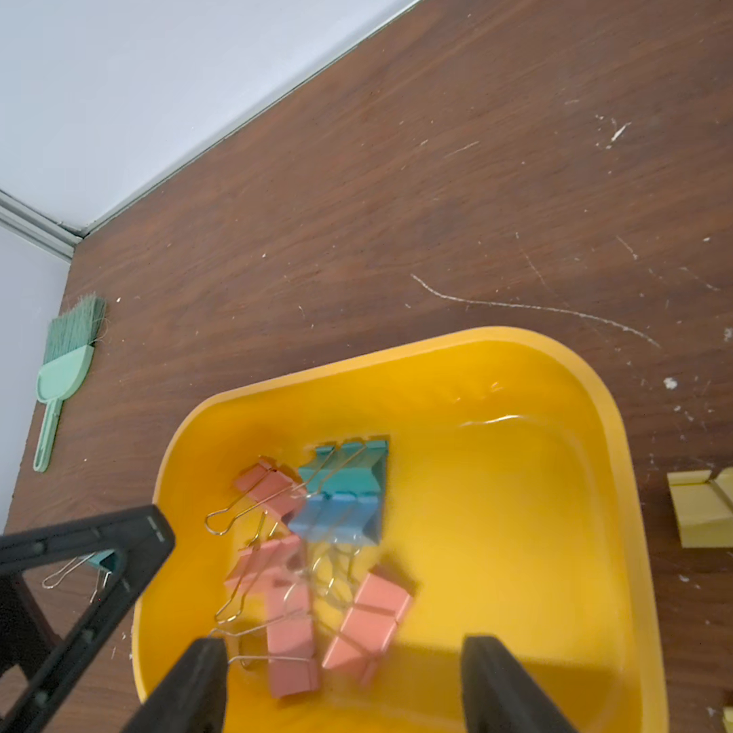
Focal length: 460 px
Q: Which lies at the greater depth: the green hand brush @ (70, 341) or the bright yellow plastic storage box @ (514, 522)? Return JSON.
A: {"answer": "green hand brush"}
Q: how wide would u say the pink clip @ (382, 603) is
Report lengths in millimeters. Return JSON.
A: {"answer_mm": 26}
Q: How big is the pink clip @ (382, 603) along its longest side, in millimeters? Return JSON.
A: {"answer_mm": 49}
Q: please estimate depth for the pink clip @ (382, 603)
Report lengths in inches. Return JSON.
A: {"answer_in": 9.1}
